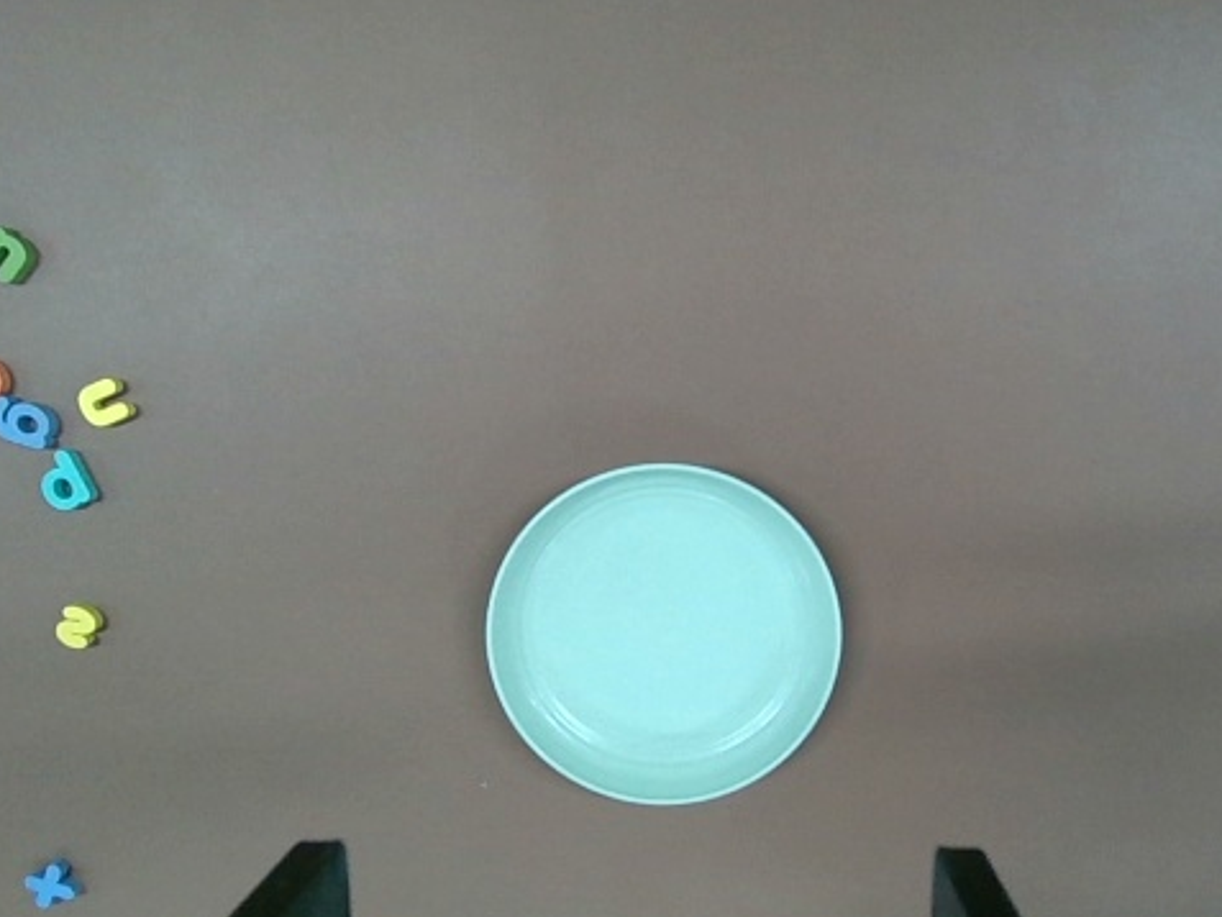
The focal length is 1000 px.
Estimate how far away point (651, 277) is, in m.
0.55
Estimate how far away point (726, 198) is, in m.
0.54
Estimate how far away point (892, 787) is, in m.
0.60
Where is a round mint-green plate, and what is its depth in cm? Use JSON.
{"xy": [662, 608], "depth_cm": 57.3}
